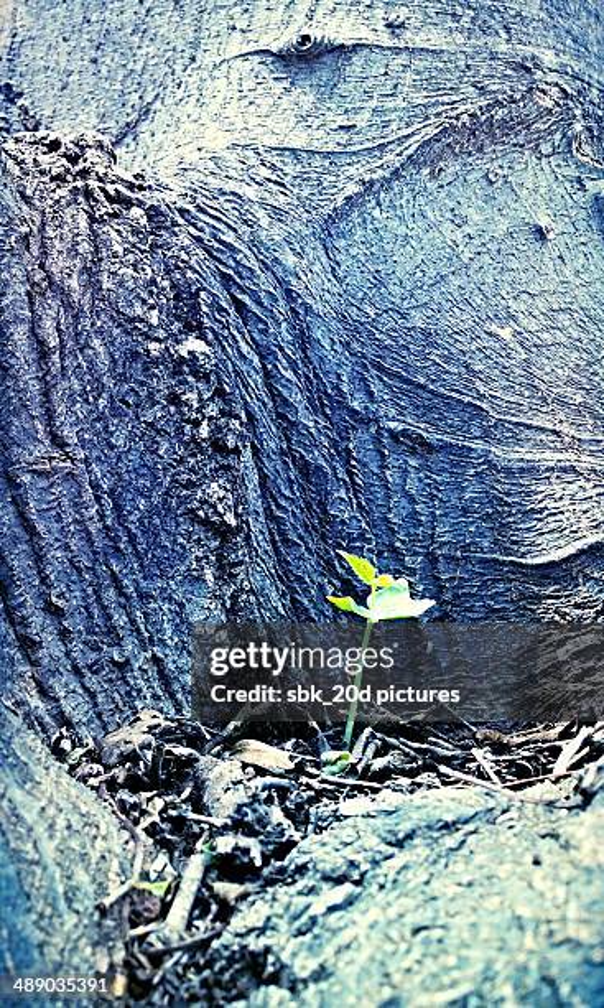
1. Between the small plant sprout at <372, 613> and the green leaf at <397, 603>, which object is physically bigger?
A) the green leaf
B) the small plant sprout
B
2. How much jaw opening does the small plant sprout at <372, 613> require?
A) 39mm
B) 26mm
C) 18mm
A
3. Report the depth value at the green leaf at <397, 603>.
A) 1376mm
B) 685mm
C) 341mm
B
